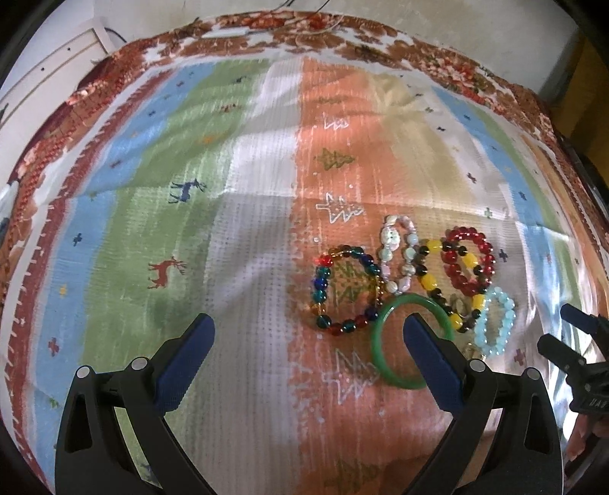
[request] What distance is there between the spot at (349, 399) and the spot at (428, 75)? Measure in m.
[reply] 0.733 metres
[request] Find the distance between the spot at (297, 349) and the camera. Measure in m.
[reply] 0.144 metres
[request] Does the spot at (351, 218) appear closer to the camera than the spot at (336, 59) in this picture?
[reply] yes
[request] Distance between the spot at (429, 77) and the spot at (336, 59) please
Measure in m.
[reply] 0.275 metres
[request] What is the distance between the spot at (297, 349) and the spot at (351, 218), measured point to point? Measure in m.
[reply] 0.118 metres
[request] Where along the depth axis is the spot at (429, 77), counting from the camera? Measure in m.
[reply] 0.444 metres
[request] The spot at (349, 399) closer than 0.06 metres to the lens?
[reply] no
[request] camera to the spot at (266, 255) distance pls
Measure in m.
[reply] 0.174 metres
